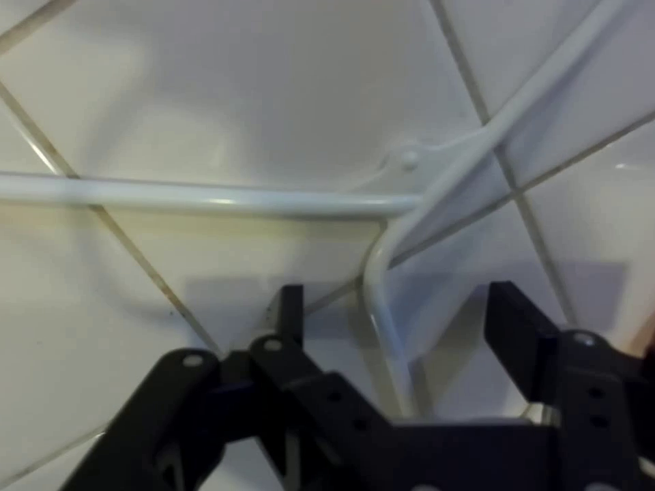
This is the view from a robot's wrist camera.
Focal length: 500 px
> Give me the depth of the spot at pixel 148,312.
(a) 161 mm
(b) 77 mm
(a)
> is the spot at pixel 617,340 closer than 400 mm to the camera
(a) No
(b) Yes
(b)
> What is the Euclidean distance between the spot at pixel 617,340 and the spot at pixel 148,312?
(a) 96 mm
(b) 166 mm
(b)
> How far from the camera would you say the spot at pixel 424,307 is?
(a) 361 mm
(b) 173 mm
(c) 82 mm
(b)
